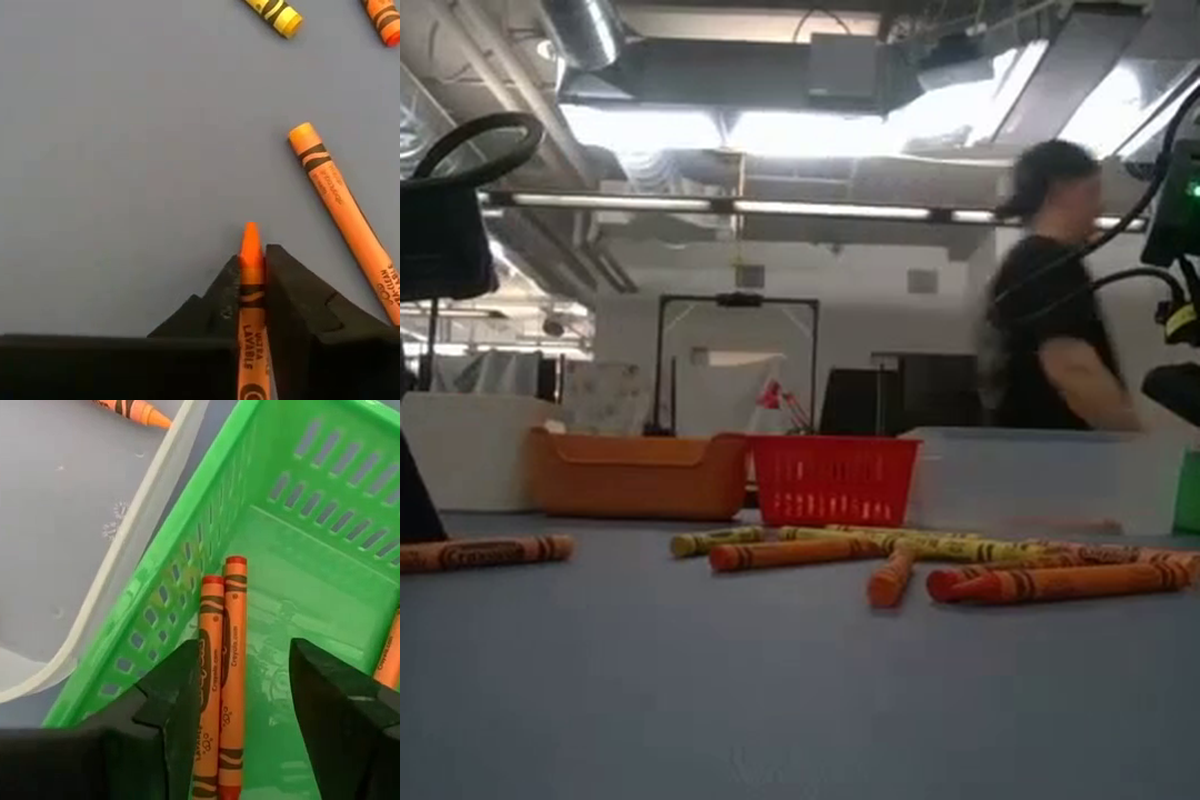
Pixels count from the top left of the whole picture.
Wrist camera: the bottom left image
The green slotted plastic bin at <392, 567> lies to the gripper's right.
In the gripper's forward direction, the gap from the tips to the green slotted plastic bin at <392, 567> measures 1.9 in.
